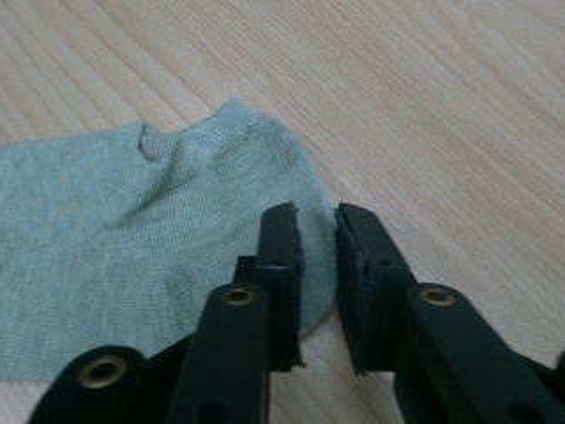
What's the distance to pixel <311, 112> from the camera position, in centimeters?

The camera sees pixel <311, 112> at a depth of 13.7 centimeters.

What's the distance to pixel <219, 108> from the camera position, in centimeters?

The camera sees pixel <219, 108> at a depth of 14.0 centimeters.

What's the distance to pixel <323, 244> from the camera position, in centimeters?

The camera sees pixel <323, 244> at a depth of 9.5 centimeters.

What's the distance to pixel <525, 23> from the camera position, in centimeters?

The camera sees pixel <525, 23> at a depth of 14.7 centimeters.

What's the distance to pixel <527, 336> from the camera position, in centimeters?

The camera sees pixel <527, 336> at a depth of 10.3 centimeters.

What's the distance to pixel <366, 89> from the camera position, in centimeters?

The camera sees pixel <366, 89> at a depth of 14.0 centimeters.

